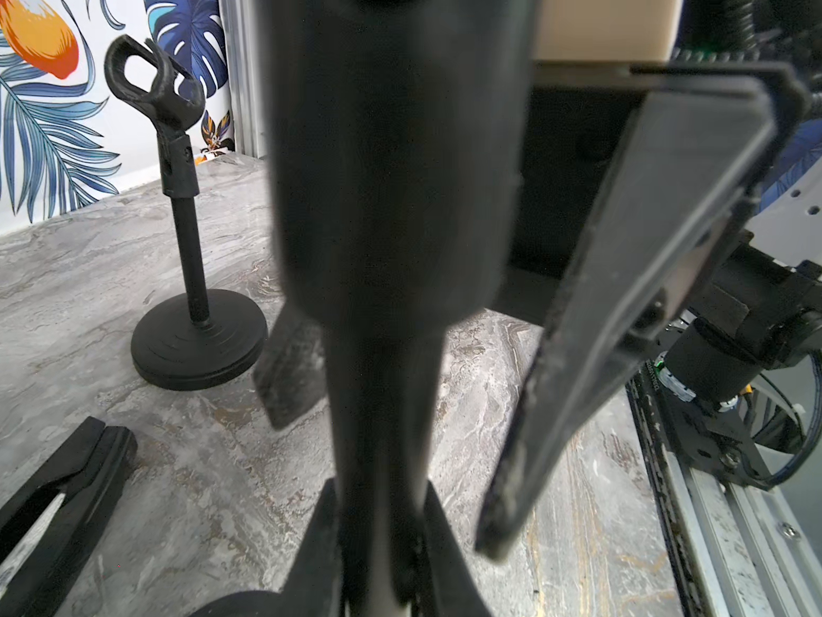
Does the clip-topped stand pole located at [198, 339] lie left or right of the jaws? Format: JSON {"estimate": "left"}
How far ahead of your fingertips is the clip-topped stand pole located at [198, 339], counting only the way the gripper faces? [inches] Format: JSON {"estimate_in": 8.1}
